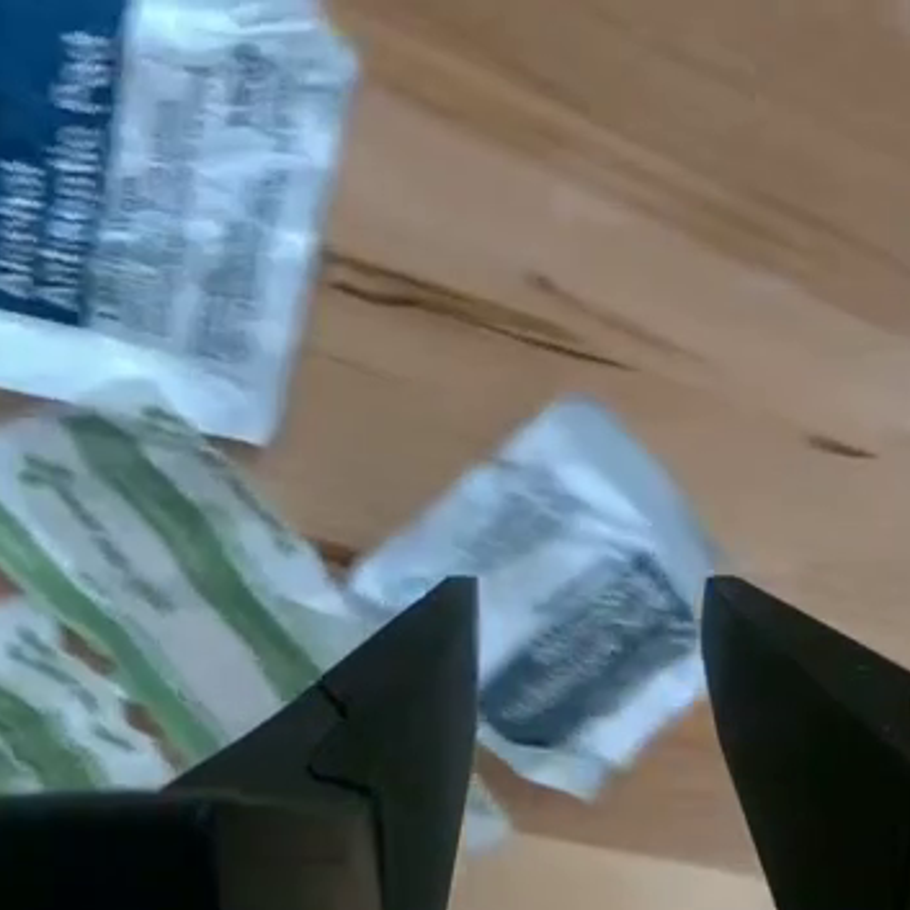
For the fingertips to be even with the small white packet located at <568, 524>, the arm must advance 6 millimeters.
